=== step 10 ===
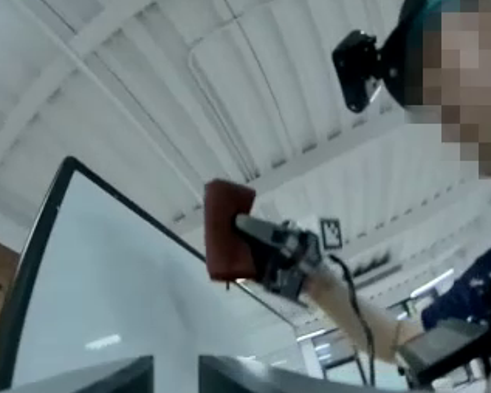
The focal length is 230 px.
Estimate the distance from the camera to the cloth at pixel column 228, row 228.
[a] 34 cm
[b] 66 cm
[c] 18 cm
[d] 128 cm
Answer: a
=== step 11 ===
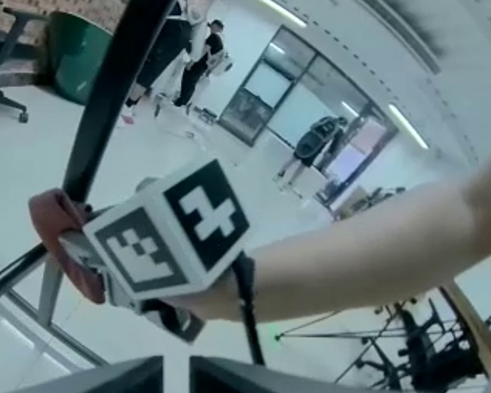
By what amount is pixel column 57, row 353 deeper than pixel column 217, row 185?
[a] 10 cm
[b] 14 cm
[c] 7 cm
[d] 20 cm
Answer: d
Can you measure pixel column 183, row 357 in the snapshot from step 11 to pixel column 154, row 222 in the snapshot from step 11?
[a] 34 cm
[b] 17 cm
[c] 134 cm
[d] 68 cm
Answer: d
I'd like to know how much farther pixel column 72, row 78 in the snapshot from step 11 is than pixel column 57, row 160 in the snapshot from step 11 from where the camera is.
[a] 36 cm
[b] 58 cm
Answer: b
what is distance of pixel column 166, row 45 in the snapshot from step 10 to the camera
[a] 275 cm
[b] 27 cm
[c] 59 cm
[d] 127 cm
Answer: d
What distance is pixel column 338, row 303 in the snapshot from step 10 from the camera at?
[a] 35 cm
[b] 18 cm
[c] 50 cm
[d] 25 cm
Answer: a
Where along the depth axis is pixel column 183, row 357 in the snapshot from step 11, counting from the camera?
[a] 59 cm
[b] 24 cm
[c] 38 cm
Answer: a
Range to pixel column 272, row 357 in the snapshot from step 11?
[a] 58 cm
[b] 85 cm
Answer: b
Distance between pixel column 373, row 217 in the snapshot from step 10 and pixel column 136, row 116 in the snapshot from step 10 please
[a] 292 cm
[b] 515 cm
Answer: a
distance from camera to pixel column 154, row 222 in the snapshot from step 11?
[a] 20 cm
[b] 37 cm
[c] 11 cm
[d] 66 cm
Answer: c
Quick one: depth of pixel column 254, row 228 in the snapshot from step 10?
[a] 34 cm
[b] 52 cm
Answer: a
